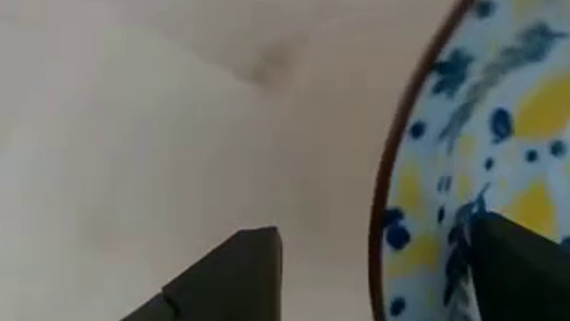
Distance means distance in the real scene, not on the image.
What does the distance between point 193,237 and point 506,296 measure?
76 mm

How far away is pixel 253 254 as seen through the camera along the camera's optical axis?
0.090 m

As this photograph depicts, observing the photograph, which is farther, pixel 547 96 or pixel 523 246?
pixel 547 96

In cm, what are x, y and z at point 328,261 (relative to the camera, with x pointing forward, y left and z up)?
(14.3, -1.1, -2.4)

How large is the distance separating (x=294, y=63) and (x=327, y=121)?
1.5 centimetres

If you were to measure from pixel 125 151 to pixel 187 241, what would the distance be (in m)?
0.025

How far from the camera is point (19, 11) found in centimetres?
12.9

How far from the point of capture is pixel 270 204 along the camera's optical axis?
13.9 cm

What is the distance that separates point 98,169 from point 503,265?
0.297 ft

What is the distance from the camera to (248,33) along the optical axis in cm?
13.0

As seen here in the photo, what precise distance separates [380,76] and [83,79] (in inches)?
2.59

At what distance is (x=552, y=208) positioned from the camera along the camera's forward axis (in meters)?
0.123

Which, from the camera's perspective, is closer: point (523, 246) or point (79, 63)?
point (523, 246)

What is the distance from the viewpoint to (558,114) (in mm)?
121

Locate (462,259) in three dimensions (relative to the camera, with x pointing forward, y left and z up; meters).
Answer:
(0.111, -0.034, -0.019)

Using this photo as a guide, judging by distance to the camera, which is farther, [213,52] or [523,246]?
[213,52]

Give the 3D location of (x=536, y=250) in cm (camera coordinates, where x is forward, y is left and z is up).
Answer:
(8.6, -3.7, -1.3)

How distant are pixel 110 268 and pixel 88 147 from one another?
0.096 feet

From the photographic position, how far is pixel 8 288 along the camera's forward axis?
5.65 inches

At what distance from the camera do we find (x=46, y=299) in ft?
0.473

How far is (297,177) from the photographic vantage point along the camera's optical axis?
0.452 feet
